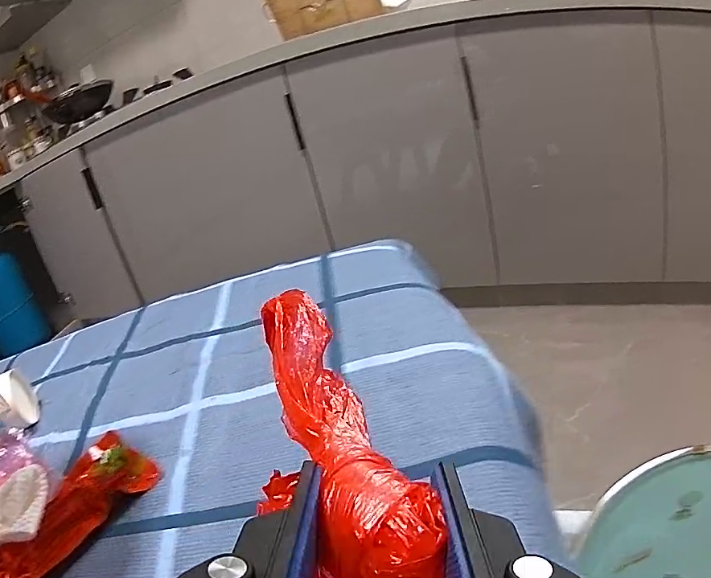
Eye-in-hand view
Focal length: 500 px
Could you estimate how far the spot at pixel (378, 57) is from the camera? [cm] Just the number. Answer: 105.1
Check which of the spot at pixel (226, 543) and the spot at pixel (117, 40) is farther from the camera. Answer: spot at pixel (117, 40)
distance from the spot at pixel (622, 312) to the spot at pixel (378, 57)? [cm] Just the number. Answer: 85.0
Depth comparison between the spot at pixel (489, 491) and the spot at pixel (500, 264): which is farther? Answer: spot at pixel (500, 264)
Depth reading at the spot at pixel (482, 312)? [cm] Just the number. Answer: 128.5
